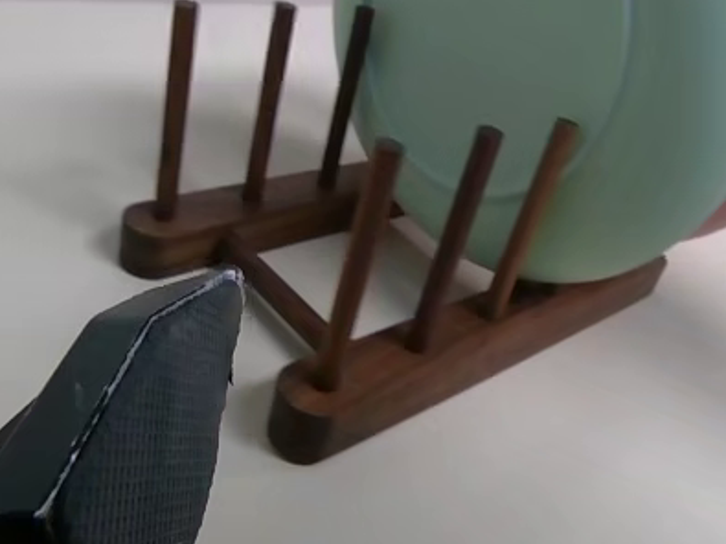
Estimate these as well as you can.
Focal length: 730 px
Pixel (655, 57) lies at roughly 19.6 centimeters from the camera.
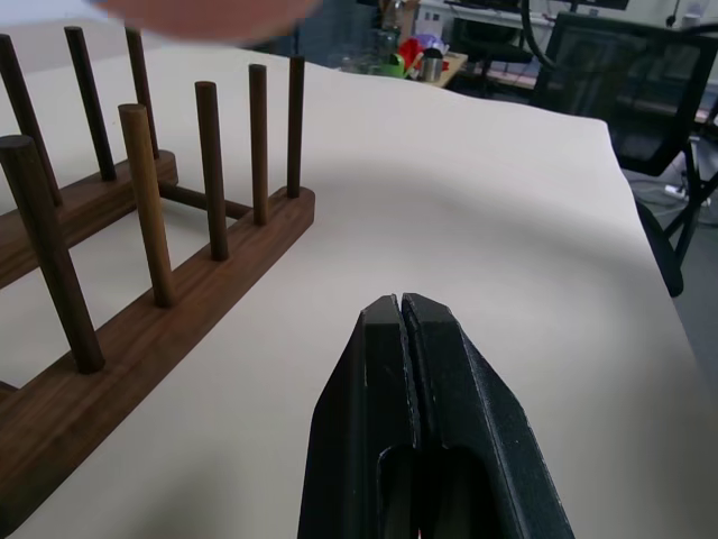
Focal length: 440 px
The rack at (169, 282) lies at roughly 17.1 centimeters from the camera.
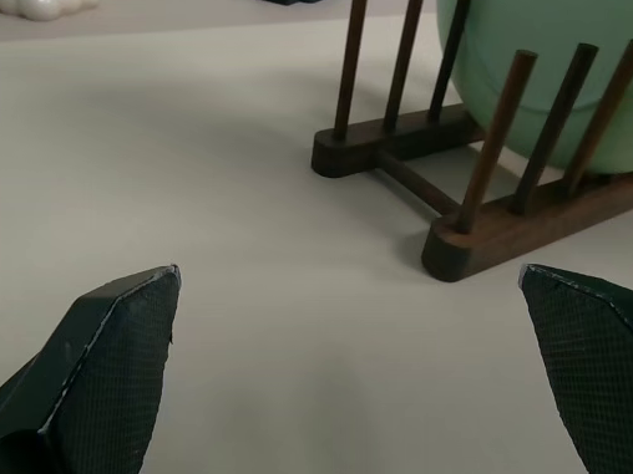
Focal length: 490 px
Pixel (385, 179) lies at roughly 27.5 centimeters from the camera.
